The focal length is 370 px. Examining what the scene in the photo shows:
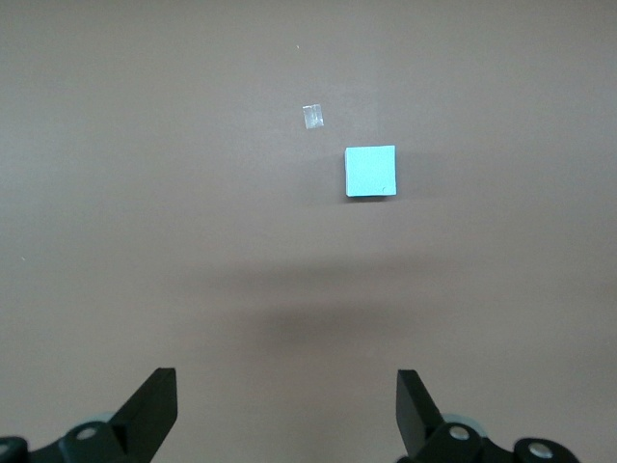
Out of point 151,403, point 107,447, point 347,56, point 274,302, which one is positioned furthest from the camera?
point 274,302

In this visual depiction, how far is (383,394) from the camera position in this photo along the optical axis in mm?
561

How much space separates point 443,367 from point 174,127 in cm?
52.0

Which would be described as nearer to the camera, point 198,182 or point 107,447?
point 107,447

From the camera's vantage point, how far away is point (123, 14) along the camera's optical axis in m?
0.499

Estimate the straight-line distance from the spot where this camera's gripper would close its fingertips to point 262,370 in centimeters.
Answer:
42.8

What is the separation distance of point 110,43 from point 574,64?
0.620 metres

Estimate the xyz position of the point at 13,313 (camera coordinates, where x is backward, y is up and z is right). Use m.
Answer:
(-0.566, -0.118, -0.455)

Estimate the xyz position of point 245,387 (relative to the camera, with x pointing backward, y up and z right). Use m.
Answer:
(-0.568, -0.231, -0.101)

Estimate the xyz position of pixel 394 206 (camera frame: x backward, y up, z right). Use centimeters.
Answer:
(-52.2, 4.0, 11.6)

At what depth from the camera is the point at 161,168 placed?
1.726ft

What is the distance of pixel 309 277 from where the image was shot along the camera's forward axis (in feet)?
1.773

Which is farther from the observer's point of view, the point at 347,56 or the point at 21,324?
the point at 21,324

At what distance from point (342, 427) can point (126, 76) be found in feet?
1.967

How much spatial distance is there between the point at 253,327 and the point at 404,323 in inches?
8.76

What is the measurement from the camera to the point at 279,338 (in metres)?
0.555

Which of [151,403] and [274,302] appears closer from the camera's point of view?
[151,403]

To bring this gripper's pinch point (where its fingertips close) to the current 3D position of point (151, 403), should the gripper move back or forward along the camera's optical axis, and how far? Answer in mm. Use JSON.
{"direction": "back", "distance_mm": 38}

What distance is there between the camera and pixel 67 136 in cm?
52.5

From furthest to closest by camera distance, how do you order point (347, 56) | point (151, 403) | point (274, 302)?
point (274, 302), point (347, 56), point (151, 403)

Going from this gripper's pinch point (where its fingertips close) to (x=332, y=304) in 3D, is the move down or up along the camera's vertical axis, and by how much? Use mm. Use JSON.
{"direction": "down", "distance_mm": 38}

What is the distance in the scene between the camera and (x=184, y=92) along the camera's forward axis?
0.510 meters

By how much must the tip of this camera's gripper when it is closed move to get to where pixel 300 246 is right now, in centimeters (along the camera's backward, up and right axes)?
(-37.0, 4.7, -0.6)

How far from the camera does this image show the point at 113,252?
54.6 cm

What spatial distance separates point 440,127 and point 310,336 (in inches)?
13.62

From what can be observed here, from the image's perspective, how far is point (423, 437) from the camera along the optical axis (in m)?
0.115

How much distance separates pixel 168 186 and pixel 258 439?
0.409 metres
